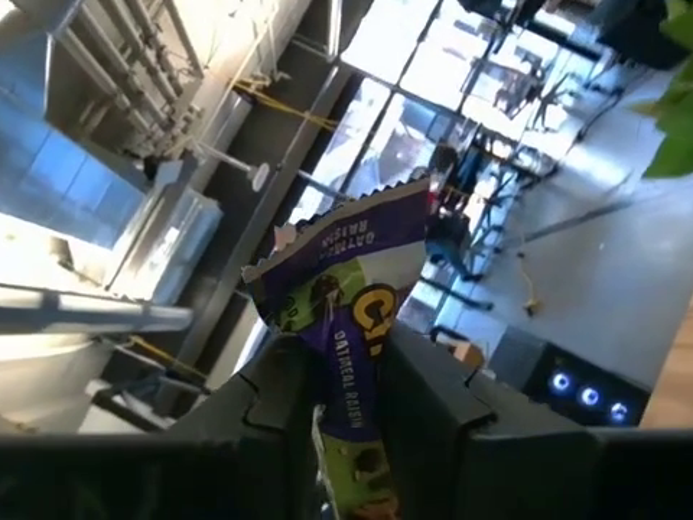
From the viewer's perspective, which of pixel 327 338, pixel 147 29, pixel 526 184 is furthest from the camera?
pixel 526 184

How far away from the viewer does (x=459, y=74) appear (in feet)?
15.438

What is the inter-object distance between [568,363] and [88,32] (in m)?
2.682

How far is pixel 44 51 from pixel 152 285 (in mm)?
2395

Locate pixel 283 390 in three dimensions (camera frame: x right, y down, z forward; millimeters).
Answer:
(-9, 19, 69)

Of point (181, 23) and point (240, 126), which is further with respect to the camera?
point (240, 126)

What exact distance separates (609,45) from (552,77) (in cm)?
138.0

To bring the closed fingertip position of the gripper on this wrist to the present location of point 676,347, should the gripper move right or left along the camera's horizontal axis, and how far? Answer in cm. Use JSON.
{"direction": "right", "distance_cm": 47.2}

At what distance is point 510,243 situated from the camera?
4.389 m

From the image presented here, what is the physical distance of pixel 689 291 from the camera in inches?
79.09

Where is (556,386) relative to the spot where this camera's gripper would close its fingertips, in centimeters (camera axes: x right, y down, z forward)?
(78.0, 45.5, 171.6)

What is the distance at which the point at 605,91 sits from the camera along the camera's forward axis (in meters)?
3.996

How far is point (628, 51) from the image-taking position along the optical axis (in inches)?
126.76

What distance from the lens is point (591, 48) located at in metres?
4.106

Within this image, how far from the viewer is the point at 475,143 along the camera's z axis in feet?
15.398

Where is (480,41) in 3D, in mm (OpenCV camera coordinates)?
(1283, -2118, 4632)

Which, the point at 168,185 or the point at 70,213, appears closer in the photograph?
the point at 70,213

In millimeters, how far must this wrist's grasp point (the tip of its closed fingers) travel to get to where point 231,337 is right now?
5052

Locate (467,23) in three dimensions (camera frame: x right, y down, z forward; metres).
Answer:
(1.157, -2.283, 4.612)

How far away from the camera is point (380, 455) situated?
0.327ft

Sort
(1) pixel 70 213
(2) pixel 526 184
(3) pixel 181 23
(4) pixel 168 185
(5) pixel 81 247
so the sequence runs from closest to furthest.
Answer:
(1) pixel 70 213, (3) pixel 181 23, (5) pixel 81 247, (4) pixel 168 185, (2) pixel 526 184

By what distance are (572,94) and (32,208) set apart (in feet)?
14.819

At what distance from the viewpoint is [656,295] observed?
7.166ft

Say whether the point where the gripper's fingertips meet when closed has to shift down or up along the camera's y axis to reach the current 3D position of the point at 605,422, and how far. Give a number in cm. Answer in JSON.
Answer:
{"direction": "down", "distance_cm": 57.1}

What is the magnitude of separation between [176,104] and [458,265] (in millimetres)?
2899

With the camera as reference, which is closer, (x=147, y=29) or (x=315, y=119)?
(x=147, y=29)

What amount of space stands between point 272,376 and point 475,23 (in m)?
5.187
